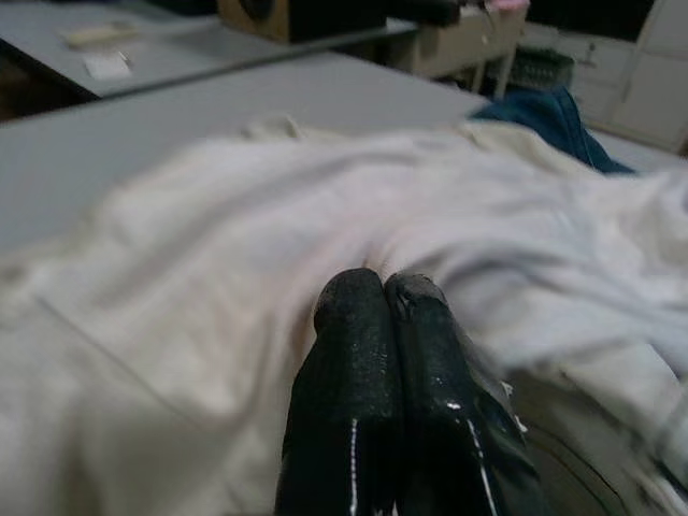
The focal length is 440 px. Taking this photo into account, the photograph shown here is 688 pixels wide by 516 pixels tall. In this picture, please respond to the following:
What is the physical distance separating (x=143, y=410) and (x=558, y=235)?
5.60 inches

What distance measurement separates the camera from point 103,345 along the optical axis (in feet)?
0.382

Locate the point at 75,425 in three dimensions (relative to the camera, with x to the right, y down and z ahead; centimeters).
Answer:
(-6.5, 4.1, 10.5)

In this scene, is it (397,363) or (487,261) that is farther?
(487,261)

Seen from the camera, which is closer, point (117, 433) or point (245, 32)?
point (117, 433)

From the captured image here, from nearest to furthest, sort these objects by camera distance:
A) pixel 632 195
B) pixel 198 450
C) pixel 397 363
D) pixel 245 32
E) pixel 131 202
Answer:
pixel 397 363, pixel 198 450, pixel 131 202, pixel 632 195, pixel 245 32

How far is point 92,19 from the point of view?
853mm

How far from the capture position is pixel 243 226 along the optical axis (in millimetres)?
138

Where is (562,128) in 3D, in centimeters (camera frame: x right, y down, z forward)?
(14.5, -8.6, 29.5)

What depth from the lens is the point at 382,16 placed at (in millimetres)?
875

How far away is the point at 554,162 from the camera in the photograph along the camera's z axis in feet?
0.892

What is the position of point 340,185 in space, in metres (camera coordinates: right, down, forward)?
(-0.003, -0.025, 0.153)

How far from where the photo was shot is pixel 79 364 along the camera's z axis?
0.114 meters

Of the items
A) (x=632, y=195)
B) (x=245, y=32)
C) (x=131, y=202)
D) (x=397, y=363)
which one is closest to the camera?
(x=397, y=363)

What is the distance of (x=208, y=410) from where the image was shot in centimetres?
10.3

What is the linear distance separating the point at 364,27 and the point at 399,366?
3.006ft

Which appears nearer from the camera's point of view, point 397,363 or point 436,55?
point 397,363

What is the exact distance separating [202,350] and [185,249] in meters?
0.037

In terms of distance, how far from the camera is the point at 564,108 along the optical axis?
0.295m

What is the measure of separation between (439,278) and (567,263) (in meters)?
0.050

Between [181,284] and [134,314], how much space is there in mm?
15

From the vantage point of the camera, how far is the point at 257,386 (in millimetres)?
104

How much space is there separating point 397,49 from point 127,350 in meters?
1.054
